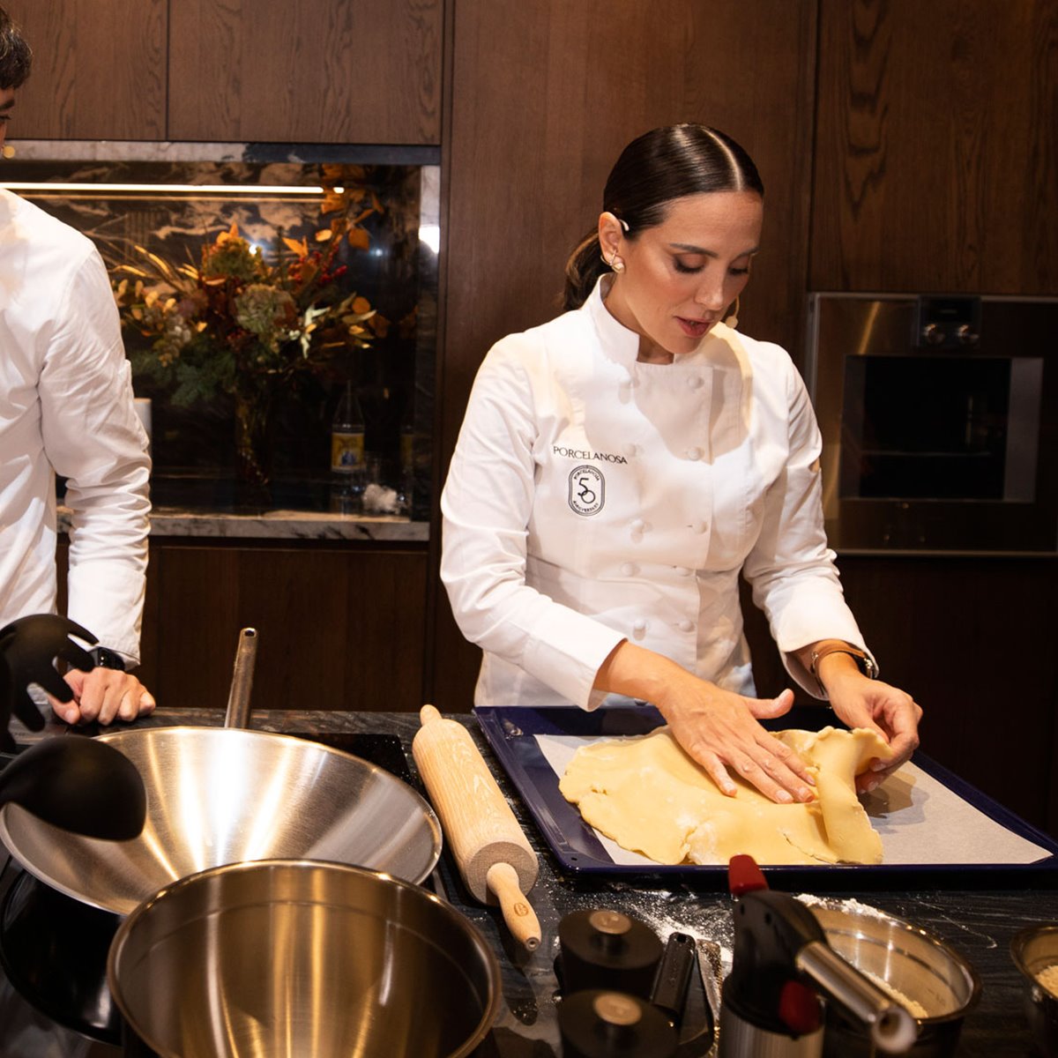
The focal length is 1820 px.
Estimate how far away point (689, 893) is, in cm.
157.3
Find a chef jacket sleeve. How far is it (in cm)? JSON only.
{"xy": [99, 460], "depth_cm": 203.6}
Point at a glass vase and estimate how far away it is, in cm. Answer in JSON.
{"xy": [253, 438], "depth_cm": 324.7}
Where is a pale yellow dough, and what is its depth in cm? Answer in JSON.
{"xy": [720, 822], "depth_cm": 165.3}
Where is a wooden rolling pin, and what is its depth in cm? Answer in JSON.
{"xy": [477, 822], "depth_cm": 154.3}
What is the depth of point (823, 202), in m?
3.036
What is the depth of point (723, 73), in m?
3.007
